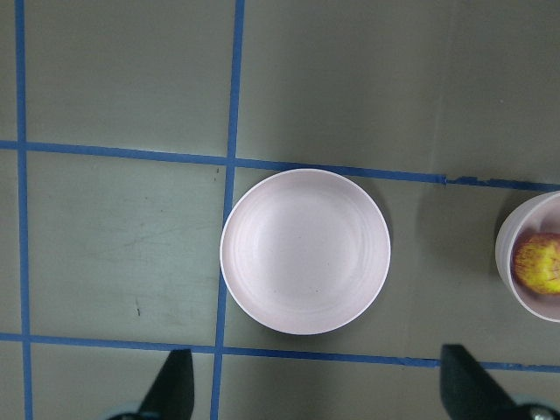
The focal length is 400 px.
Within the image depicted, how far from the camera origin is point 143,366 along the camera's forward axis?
0.519 metres

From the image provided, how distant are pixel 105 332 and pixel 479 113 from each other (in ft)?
1.739

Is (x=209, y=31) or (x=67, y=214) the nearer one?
(x=209, y=31)

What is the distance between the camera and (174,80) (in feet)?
1.515

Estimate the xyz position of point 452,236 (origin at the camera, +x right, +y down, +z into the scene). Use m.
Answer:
(0.210, 0.034, 0.503)

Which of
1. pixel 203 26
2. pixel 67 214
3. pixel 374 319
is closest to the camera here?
pixel 203 26

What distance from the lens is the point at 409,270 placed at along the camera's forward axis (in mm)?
508

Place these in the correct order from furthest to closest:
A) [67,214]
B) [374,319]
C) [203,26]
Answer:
[374,319] → [67,214] → [203,26]

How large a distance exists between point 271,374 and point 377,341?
14.4cm

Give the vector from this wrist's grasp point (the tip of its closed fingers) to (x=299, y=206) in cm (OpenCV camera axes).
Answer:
(0.7, -6.1, 32.5)

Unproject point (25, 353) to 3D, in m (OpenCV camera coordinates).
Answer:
(-0.328, 0.184, 0.511)

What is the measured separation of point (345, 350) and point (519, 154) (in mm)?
325

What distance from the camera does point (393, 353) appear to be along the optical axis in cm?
52.7

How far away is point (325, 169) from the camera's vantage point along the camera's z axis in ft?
1.589

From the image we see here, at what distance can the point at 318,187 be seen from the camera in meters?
0.478

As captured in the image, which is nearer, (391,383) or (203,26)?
(203,26)

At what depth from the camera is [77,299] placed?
502 mm

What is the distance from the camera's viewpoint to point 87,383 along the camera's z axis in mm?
521

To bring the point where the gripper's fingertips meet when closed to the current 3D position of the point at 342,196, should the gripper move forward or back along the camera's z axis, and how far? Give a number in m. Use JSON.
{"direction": "forward", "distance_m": 0.318}

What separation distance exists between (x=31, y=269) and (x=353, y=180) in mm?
408

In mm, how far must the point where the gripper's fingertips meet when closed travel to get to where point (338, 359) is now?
394

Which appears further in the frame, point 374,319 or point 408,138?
point 374,319

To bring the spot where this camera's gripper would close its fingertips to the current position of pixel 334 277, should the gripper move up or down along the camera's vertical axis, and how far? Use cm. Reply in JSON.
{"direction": "down", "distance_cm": 2.7}

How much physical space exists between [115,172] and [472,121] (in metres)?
0.428

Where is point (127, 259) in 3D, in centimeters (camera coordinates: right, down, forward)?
(-19.1, 6.1, 49.5)

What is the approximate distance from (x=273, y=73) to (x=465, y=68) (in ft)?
0.733

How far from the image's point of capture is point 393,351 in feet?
1.726
